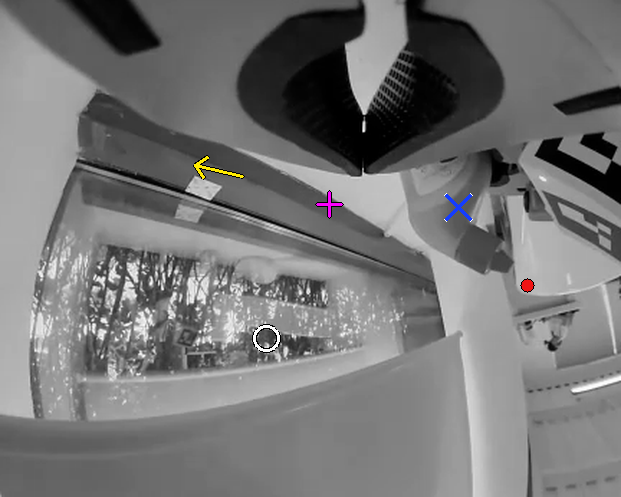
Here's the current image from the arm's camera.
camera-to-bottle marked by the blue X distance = 5.5 in
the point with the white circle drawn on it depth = 17.2 in
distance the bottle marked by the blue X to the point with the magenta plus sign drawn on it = 12.1 in
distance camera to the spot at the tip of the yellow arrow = 11.0 in
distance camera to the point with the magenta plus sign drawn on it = 17.1 in
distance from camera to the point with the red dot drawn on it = 23.8 in
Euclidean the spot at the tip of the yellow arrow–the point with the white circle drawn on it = 13.2 in
